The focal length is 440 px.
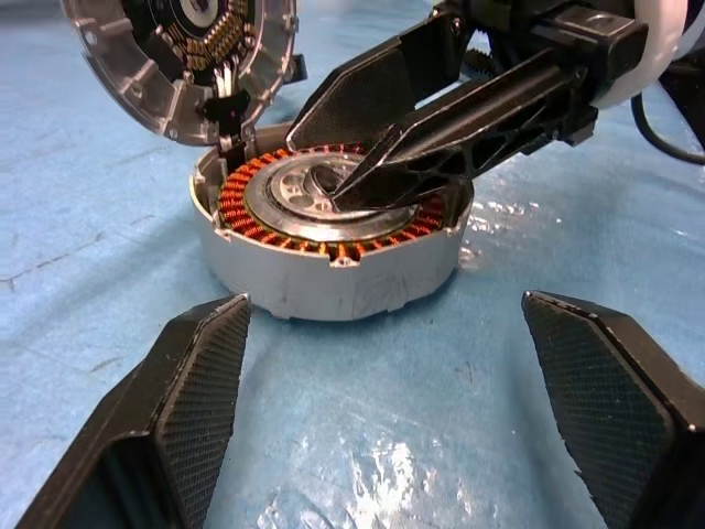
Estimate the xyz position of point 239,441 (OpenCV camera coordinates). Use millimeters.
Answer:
(-28, 43, 107)

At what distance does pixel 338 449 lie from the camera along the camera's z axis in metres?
0.107

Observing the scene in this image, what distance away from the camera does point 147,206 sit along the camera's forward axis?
0.597 ft

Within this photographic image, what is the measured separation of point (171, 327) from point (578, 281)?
147 mm

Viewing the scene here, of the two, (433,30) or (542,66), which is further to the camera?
(433,30)

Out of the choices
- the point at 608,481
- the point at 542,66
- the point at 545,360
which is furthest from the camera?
the point at 542,66

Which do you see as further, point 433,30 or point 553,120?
point 433,30

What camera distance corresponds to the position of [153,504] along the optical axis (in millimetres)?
62

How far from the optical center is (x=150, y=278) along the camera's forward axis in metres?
0.147

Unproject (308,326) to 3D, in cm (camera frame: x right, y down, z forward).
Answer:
(-1.4, 1.9, 13.8)

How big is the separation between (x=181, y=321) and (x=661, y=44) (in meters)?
0.140

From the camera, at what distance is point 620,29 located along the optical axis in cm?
10.9

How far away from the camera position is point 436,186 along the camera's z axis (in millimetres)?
123

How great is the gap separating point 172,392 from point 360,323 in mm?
81

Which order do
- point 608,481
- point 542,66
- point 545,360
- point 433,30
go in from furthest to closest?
1. point 433,30
2. point 542,66
3. point 545,360
4. point 608,481

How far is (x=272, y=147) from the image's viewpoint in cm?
17.3

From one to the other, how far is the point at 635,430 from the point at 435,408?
0.058 metres

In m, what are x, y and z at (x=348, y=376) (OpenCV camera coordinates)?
(-0.001, 0.031, 0.124)

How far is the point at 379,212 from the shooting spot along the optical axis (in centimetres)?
13.3

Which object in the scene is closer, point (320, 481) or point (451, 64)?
point (320, 481)

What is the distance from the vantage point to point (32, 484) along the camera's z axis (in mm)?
96

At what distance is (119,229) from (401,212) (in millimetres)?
112

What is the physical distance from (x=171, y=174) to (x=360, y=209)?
0.389ft
